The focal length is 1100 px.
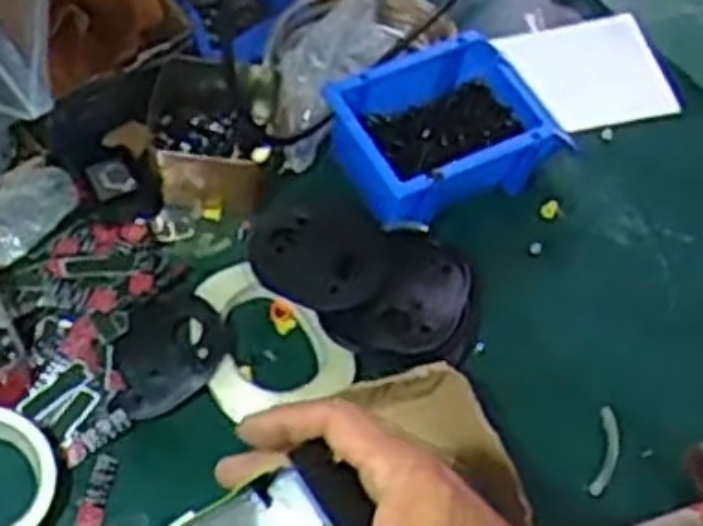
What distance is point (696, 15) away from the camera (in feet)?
6.479

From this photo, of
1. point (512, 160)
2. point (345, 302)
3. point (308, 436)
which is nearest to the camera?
point (308, 436)

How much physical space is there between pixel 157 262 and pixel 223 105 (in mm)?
149

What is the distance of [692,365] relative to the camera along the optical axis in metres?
0.869

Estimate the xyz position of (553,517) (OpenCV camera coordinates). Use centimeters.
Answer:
(13.5, 17.2, 77.2)

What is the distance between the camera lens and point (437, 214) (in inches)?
33.79

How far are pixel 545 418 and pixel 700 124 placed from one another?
330mm

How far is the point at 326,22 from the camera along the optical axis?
3.027 feet

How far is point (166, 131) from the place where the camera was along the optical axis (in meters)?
0.884

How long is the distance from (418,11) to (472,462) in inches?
16.37

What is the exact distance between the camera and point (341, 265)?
80.9 centimetres

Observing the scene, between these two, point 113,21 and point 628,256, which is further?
point 628,256

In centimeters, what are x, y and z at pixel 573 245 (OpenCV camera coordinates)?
(17.4, -1.4, 89.5)

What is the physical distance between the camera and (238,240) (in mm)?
851

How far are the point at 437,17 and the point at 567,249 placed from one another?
0.782ft

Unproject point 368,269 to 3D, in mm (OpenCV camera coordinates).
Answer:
(12, 4, 803)

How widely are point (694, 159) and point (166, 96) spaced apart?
0.453 m

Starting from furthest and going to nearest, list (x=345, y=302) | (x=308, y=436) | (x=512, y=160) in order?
(x=512, y=160)
(x=345, y=302)
(x=308, y=436)

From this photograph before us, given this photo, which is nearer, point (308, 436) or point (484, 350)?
point (308, 436)

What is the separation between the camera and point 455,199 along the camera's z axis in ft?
2.828

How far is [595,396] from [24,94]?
46.5 centimetres

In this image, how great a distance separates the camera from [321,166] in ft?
2.882
